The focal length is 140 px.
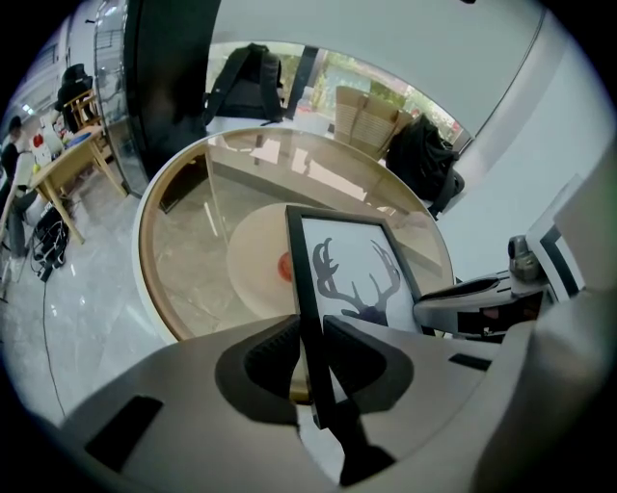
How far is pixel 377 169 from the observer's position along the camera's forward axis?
0.441 metres

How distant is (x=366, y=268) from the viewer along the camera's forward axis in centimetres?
14.1

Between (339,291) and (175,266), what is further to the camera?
(175,266)

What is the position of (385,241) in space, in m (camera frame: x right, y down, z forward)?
(0.088, -0.005, 0.163)

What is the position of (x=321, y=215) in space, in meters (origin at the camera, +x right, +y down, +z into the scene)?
(0.011, -0.032, 0.152)

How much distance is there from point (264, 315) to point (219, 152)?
15.73 inches

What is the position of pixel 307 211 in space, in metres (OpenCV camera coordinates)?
(-0.005, -0.035, 0.148)

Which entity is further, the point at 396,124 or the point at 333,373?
the point at 396,124

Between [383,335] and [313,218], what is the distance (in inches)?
4.67

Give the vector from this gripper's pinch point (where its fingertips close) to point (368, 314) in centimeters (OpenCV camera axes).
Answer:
(4.4, 1.0, 1.1)

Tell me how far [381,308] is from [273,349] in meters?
0.106

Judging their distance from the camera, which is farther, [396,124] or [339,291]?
[396,124]

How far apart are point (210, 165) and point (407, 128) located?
2.129ft

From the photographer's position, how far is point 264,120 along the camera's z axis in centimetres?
54.1

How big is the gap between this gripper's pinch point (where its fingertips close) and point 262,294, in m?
0.276

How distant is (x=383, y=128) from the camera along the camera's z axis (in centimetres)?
46.6

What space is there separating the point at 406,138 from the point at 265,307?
2.341 feet

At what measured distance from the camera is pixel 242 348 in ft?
0.178

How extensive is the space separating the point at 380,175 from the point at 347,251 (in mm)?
438

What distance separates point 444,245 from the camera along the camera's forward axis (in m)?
0.273

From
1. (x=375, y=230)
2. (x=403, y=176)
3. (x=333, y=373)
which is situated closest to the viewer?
(x=333, y=373)

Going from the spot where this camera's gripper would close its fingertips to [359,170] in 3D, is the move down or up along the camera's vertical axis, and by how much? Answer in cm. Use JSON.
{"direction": "up", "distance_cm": 31.5}

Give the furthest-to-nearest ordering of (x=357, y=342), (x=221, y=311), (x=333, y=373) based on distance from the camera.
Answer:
(x=221, y=311) > (x=333, y=373) > (x=357, y=342)

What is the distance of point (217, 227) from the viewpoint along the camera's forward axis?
1.952ft

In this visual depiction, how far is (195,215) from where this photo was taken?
1.972 feet

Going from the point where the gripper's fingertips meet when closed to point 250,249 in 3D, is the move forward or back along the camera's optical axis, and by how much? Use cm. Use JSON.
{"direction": "forward", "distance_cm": 28.7}

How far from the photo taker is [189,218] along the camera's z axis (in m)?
0.586
